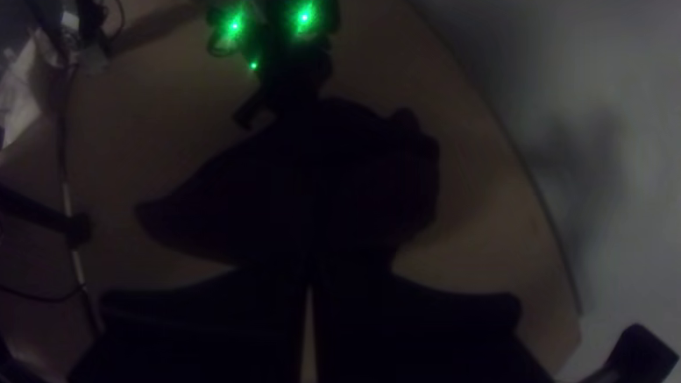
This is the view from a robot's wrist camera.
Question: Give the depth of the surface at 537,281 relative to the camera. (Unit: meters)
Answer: 0.442 m

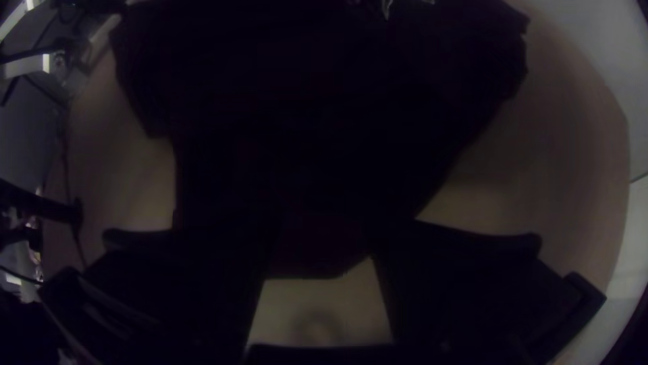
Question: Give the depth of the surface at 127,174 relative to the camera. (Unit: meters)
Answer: 0.183 m

